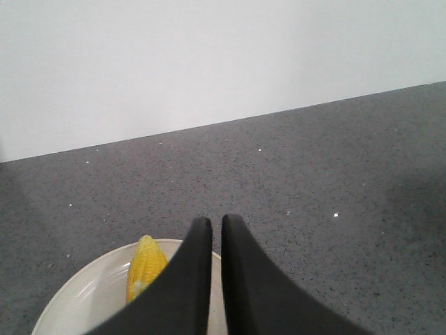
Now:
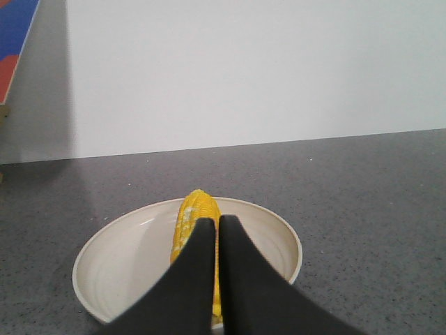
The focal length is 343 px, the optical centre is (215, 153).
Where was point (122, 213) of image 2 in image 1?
[68, 255]
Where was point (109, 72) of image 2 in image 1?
[22, 66]
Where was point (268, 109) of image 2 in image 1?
[213, 89]
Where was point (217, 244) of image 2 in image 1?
on the gripper
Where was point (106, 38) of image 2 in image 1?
[9, 26]
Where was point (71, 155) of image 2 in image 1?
out of view
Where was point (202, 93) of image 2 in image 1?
[138, 79]
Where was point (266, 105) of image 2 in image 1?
[211, 84]
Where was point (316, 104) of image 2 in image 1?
[263, 78]
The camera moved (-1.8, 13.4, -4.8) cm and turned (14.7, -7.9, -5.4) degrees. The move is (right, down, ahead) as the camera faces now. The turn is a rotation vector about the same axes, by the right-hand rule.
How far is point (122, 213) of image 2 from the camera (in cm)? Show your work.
In image 1: (68, 255)
Lens distortion: small
Corrected for the turn = (68, 255) rotated by (-14.7, 7.9, 5.4) degrees = (95, 339)
Disparity in y = 339 − 213 = 126 px
Pixels from centre = 339 − 153 = 186 px
Depth = (focal length × move down − pixels from centre × move ahead) ÷ disparity = (343 × 13.4 − 186 × (-4.8)) ÷ 126 = (4596.2 − (-892.8)) ÷ 126 = 5489 ÷ 126 = 43.6 cm
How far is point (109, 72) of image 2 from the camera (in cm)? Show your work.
In image 1: (22, 66)
Lens distortion: small
Corrected for the turn = (22, 66) rotated by (-14.7, 7.9, 5.4) degrees = (90, 144)
Disparity in y = 144 − 72 = 72 px
Pixels from centre = 144 − 153 = -9 px
Depth = (focal length × move down − pixels from centre × move ahead) ÷ disparity = (343 × 13.4 − (-9) × (-4.8)) ÷ 72 = (4596.2 − 43.2) ÷ 72 = 4553 ÷ 72 = 63.2 cm
